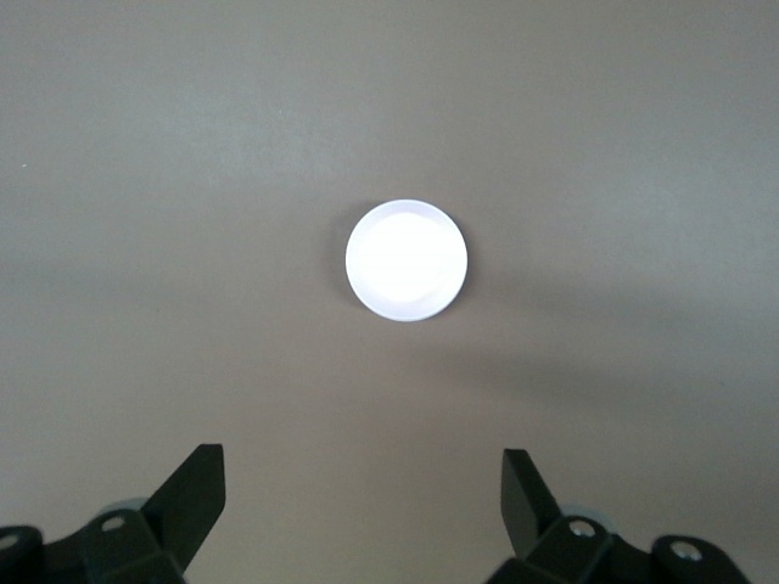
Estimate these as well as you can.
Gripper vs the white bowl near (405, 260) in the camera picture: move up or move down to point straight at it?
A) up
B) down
A
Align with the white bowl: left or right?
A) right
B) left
A
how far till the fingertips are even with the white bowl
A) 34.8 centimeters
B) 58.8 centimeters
A
